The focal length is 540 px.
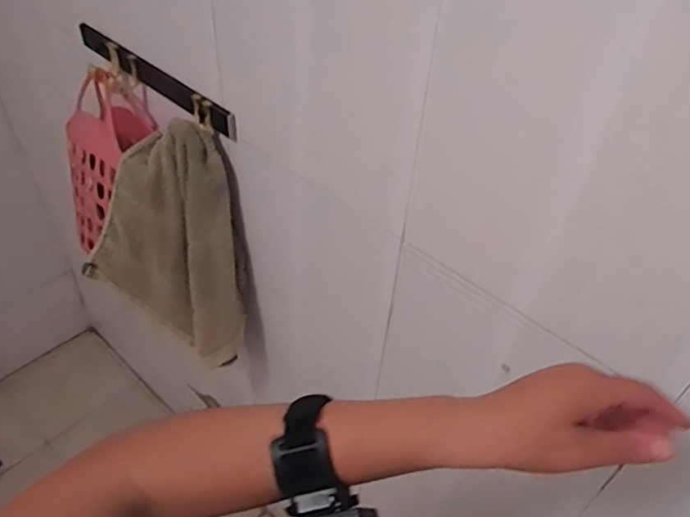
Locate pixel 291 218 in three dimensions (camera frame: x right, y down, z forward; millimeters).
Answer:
(-69, -53, 724)

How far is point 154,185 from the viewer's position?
73.0 cm

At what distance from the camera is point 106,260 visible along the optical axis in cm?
81.6

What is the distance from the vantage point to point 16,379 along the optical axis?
5.117 feet

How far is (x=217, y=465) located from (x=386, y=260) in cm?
32.0

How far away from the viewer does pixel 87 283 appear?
1560 millimetres

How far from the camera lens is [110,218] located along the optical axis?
0.77 metres

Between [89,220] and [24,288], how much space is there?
32.14 inches

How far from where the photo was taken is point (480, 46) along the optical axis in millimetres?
421

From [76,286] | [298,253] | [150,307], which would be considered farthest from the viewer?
[76,286]

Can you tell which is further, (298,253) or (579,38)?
(298,253)

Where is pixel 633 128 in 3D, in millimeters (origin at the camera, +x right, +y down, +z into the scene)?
(200, -91, 363)

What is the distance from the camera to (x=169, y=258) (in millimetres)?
790

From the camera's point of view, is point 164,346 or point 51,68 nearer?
point 51,68

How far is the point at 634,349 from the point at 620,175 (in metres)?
0.15

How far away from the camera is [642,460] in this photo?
0.30 meters

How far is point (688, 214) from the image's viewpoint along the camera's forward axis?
1.200ft

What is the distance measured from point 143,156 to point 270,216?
175 mm

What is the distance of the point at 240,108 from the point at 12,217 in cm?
97.4

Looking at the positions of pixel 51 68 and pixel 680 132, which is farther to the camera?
pixel 51 68

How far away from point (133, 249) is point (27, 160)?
70.0 centimetres

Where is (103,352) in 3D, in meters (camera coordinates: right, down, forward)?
(-0.713, 0.278, 1.680)

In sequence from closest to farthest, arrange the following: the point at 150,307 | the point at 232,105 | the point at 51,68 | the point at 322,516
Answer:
the point at 322,516, the point at 232,105, the point at 150,307, the point at 51,68
